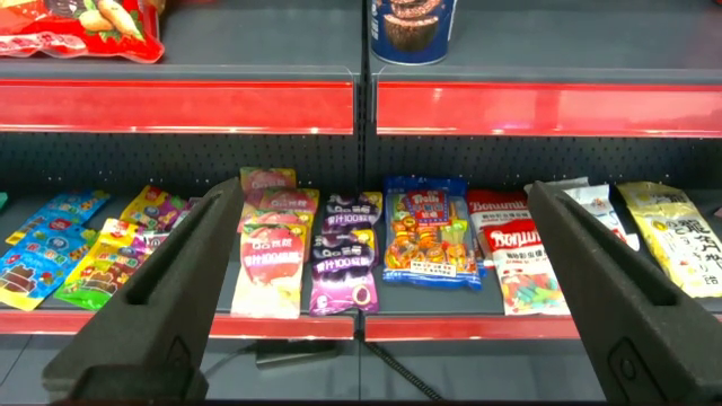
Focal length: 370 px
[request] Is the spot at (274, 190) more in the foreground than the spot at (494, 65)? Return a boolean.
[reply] False
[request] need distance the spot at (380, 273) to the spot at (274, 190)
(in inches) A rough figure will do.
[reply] 11
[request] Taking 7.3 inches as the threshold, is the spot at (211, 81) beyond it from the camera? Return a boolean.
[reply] True
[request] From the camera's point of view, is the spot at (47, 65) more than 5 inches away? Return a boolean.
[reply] True
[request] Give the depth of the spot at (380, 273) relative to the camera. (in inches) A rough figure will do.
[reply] 24
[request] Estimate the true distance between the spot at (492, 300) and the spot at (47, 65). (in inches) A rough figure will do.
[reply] 24
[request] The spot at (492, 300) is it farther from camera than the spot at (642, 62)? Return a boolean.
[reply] True
